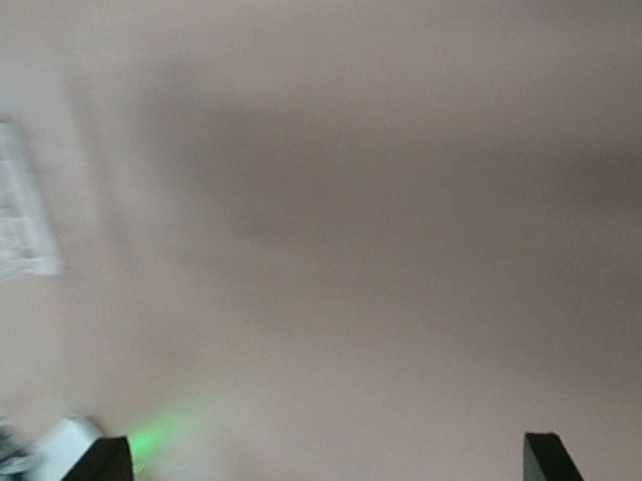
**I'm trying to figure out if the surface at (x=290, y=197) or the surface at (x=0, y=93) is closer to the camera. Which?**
surface at (x=290, y=197)

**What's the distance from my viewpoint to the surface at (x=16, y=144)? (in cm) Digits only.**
94.2

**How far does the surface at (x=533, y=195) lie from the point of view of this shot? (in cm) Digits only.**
39.3

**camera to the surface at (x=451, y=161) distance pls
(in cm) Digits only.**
42.7

